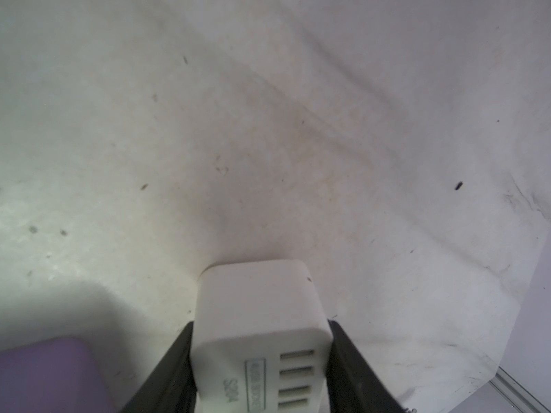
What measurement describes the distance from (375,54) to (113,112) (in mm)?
89

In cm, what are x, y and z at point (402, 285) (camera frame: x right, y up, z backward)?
(9.0, -5.3, -17.0)

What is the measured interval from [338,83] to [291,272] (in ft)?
0.23

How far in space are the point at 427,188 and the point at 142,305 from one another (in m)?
0.15

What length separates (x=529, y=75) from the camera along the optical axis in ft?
0.41

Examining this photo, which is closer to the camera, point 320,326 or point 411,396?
point 320,326

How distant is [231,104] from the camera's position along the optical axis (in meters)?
0.07

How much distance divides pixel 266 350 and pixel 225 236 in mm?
41

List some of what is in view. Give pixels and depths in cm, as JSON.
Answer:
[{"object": "white plastic socket block", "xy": [257, 300], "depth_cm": 8.3}]

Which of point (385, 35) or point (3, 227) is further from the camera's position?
point (385, 35)

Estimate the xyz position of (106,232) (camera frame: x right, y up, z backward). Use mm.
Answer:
(-57, -8, -75)

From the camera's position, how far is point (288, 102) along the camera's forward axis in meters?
0.08

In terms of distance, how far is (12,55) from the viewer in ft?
0.16

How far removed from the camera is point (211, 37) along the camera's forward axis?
0.208 ft

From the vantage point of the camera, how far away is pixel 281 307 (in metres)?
0.08

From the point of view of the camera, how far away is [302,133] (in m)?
0.09

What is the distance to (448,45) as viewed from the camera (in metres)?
0.10
